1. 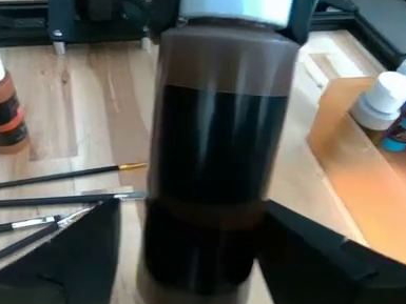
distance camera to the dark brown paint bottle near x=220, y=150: 3.1 inches
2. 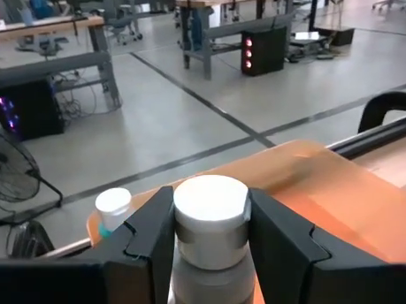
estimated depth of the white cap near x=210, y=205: 3.7 inches
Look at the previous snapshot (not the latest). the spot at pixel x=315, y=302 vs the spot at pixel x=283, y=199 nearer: The spot at pixel x=315, y=302
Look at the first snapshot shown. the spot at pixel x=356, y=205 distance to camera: 12.4 inches
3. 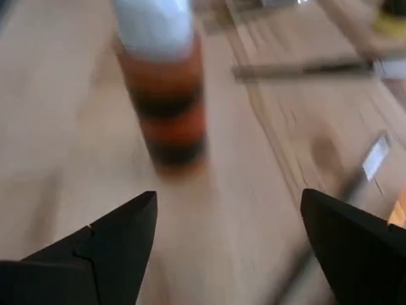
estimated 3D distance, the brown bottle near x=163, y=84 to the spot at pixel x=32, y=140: 5.2 inches
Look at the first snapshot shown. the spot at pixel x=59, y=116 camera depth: 13.1 inches
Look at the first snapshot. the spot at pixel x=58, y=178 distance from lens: 11.3 inches
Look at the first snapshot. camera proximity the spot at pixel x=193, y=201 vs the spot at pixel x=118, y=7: The spot at pixel x=193, y=201
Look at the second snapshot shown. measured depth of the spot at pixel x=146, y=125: 98.2 inches
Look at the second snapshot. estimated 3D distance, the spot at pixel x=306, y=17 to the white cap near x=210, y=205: 204.3 inches
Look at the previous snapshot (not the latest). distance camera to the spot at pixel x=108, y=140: 90.5 inches
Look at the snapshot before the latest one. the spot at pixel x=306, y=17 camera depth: 179.5 inches
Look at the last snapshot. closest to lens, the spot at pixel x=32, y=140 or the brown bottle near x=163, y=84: The brown bottle near x=163, y=84
